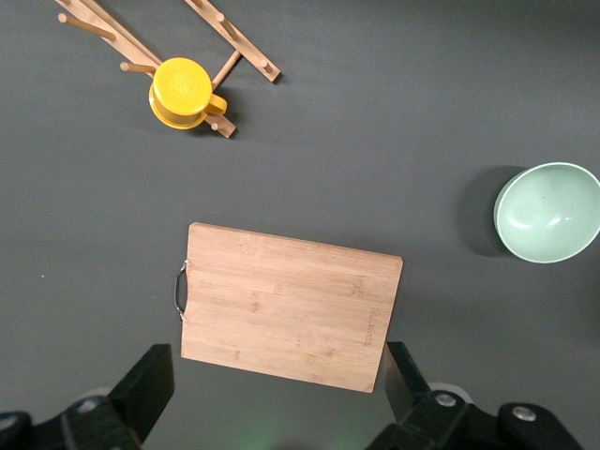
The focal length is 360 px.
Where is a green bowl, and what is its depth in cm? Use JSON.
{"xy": [547, 210], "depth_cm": 51.3}
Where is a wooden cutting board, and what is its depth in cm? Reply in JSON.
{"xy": [282, 307], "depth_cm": 58.2}
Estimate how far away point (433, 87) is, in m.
0.500
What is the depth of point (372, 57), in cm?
49.7
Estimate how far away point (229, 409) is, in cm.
64.8
